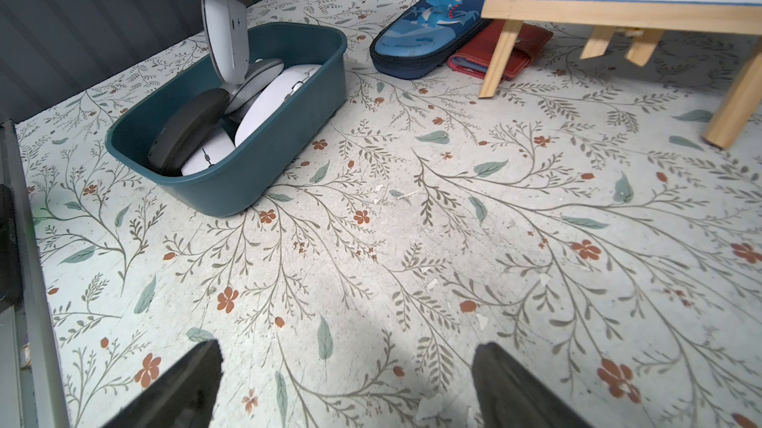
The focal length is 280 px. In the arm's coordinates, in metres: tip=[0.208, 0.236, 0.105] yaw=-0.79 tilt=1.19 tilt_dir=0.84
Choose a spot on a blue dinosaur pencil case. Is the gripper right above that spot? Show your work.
Blue dinosaur pencil case: pixel (416, 43)
Going straight down, the gripper lands at: (374, 402)
Offset right in the image ≈ 0.071 m
Offset up in the image ≈ 0.327 m
Image right, in the arm's axes = (cos(yaw), sin(yaw)) = (cos(-0.79), sin(-0.79)) = (0.704, -0.710)
Image up, in the arm's axes = (-sin(yaw), cos(yaw)) = (0.710, 0.704)
Move = offset right × image right + offset up × image up = 0.071 × (0.704, -0.710) + 0.327 × (0.710, 0.704) = (0.282, 0.180) m
New position = tip + move = (0.208, 0.236) + (0.282, 0.180) = (0.490, 0.416) m
Length of the move = √(0.282² + 0.180²) = 0.335 m
Lined up (within 0.02 m)? 0.335 ≥ 0.02, so no
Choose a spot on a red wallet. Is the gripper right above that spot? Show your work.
Red wallet: pixel (469, 60)
Going straight down, the gripper lands at: (374, 402)
Offset right in the image ≈ 0.133 m
Offset up in the image ≈ 0.316 m
Image right, in the arm's axes = (cos(yaw), sin(yaw)) = (cos(-0.79), sin(-0.79)) = (0.704, -0.710)
Image up, in the arm's axes = (-sin(yaw), cos(yaw)) = (0.710, 0.704)
Move = offset right × image right + offset up × image up = 0.133 × (0.704, -0.710) + 0.316 × (0.710, 0.704) = (0.318, 0.128) m
New position = tip + move = (0.208, 0.236) + (0.318, 0.128) = (0.526, 0.364) m
Length of the move = √(0.318² + 0.128²) = 0.343 m
Lined up (within 0.02 m)? 0.343 ≥ 0.02, so no
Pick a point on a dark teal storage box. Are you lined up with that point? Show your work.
Dark teal storage box: pixel (220, 189)
Going straight down, the gripper lands at: (374, 402)
Offset right in the image ≈ -0.117 m
Offset up in the image ≈ 0.133 m
Image right, in the arm's axes = (cos(yaw), sin(yaw)) = (cos(-0.79), sin(-0.79)) = (0.704, -0.710)
Image up, in the arm's axes = (-sin(yaw), cos(yaw)) = (0.710, 0.704)
Move = offset right × image right + offset up × image up = -0.117 × (0.704, -0.710) + 0.133 × (0.710, 0.704) = (0.012, 0.177) m
New position = tip + move = (0.208, 0.236) + (0.012, 0.177) = (0.220, 0.413) m
Length of the move = √(0.012² + 0.177²) = 0.177 m
Lined up (within 0.02 m)? 0.177 ≥ 0.02, so no
